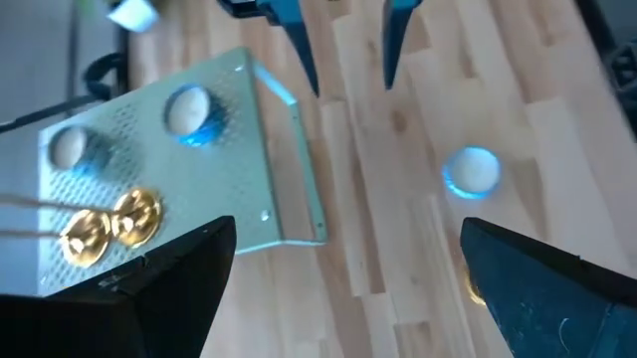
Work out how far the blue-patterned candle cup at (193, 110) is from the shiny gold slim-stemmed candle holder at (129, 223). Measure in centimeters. about 14.4cm
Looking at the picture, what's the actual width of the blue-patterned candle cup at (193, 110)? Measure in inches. about 2.7in
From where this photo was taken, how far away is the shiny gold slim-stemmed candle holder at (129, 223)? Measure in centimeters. about 35.5cm
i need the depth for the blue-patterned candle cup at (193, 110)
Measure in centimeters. about 34.0cm
